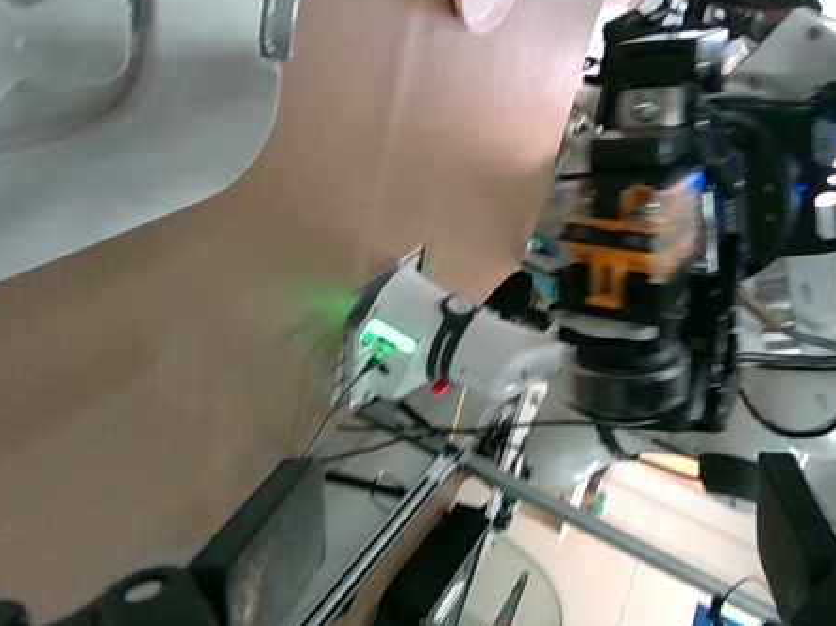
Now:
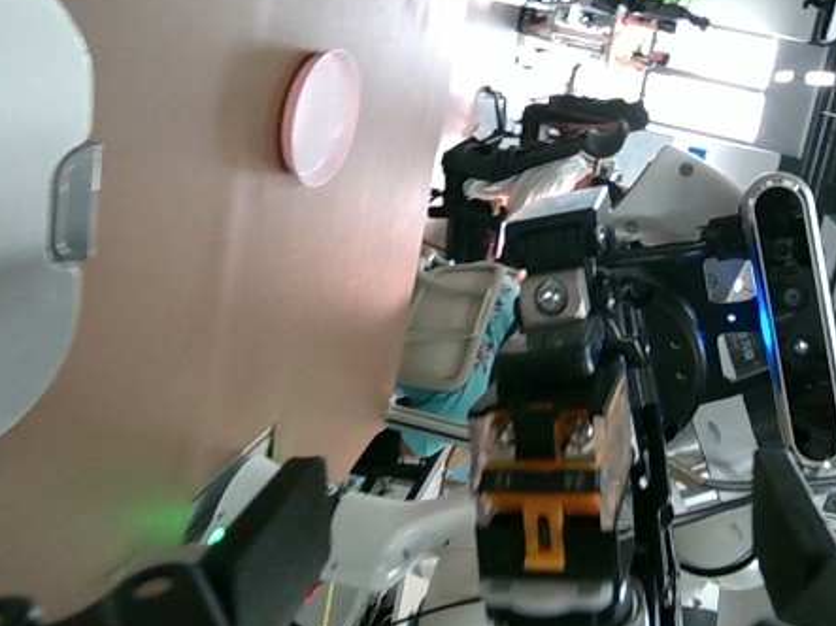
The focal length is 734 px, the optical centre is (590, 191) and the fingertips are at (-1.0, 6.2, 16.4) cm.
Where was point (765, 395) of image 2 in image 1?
out of view
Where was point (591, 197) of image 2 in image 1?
[703, 33]
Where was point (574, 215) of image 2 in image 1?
[677, 43]
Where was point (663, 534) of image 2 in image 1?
[721, 333]
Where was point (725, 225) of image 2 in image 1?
out of view
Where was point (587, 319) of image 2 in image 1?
[673, 128]
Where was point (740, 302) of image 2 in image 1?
out of view
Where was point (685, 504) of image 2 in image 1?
[762, 340]
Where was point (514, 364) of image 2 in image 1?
[603, 147]
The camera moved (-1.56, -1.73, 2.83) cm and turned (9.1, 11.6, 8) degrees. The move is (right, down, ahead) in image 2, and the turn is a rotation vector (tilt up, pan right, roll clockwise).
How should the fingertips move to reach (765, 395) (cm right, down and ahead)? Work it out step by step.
Match in image 1: out of view, so can't triangulate
Depth by eye: about 29.3 cm
Right of the camera = (x - centre x) * depth / focal length = (765 - 590) * 29.3 / 734 = 7.0 cm
Down from the camera = (y - centre y) * depth / focal length = (395 - 191) * 29.3 / 734 = 8.1 cm
Offset = (right, down, depth) - fingertips = (7.0, 8.1, 29.3) - (-1.0, 6.2, 16.4) = (8.0, 1.9, 12.9) cm
Between the fingers? no
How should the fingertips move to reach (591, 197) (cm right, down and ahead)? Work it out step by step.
Match in image 1: (703, 33)
Lens distortion: small
Without the rotation = (703, 33) rotated by (-9.1, -11.6, -8) degrees = (538, 149)
Parallax in x = 538 - 591 = -53 px
Pixels from centre = 538 - 590 = -52 px
Depth = (focal length * move right - pixels from centre * move ahead) / parallax = (734 * (-1.56) - (-52) * 2.83) / (-53) = (-1145.04 - (-147.16)) / (-53) = -997.88 / (-53) = 18.8 cm
Right of the camera = (x - centre x) * depth / focal length = (591 - 590) * 18.8 / 734 = 0.0 cm
Down from the camera = (y - centre y) * depth / focal length = (197 - 191) * 18.8 / 734 = 0.2 cm
Offset = (right, down, depth) - fingertips = (0.0, 0.2, 18.8) - (-1.0, 6.2, 16.4) = (1.0, -6.0, 2.4) cm
Between the fingers? no
